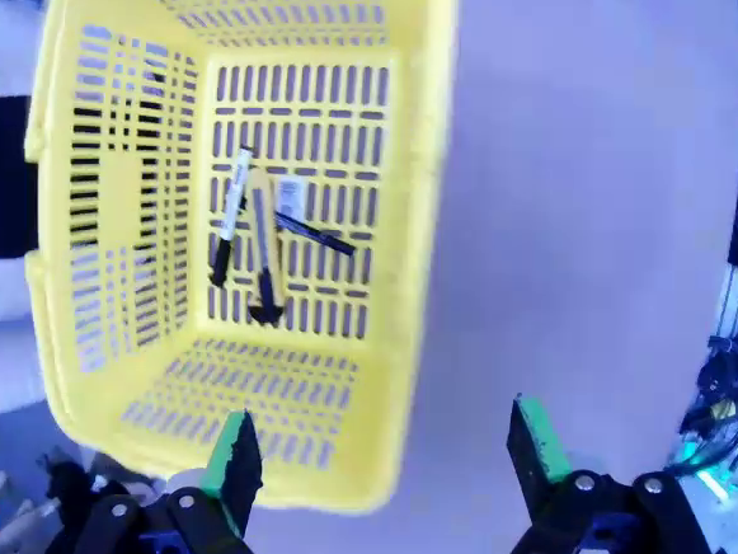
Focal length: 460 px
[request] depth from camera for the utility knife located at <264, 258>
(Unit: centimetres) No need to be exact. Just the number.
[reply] 41
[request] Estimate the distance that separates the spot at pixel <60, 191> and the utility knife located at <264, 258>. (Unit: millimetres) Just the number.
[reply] 194
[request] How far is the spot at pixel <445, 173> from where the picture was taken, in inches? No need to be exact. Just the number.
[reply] 15
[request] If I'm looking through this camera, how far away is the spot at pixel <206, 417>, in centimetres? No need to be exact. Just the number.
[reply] 32
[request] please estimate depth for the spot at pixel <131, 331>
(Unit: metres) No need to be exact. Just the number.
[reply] 0.35
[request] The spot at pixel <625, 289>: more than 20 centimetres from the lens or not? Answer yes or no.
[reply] yes
